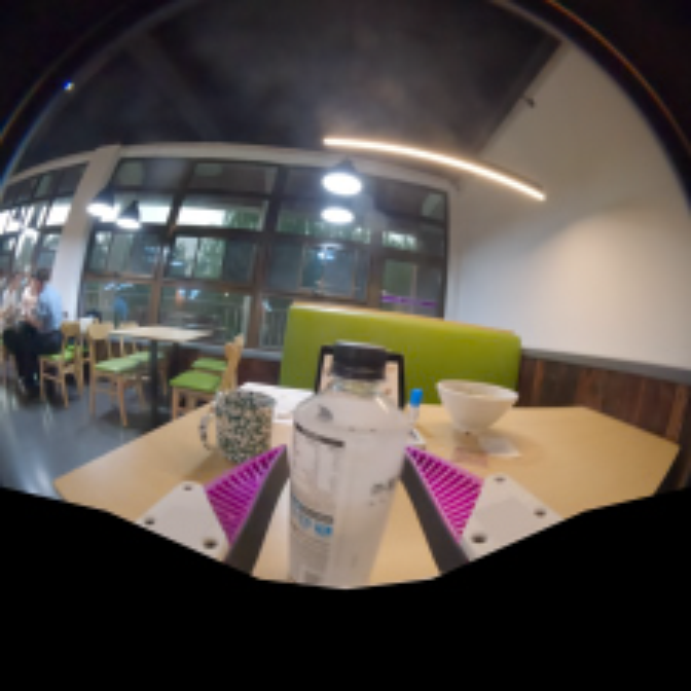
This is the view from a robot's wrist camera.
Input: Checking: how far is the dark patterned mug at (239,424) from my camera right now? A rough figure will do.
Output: 0.3 m, roughly.
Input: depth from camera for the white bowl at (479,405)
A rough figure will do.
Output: Estimated at 0.5 m.
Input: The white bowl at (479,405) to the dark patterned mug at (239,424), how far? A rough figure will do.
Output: It comes to 0.5 m.
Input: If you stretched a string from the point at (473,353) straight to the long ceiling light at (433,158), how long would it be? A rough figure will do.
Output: 1.0 m
